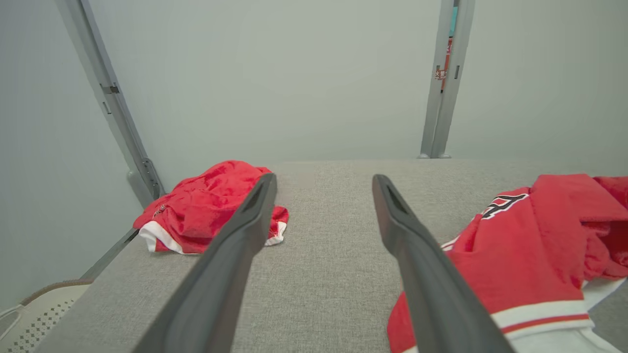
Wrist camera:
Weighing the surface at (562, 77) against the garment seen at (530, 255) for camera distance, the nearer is the garment seen at (530, 255).
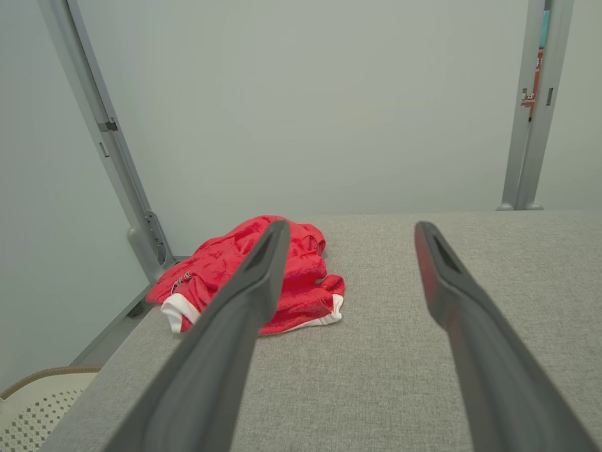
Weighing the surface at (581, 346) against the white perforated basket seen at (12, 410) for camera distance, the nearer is the surface at (581, 346).
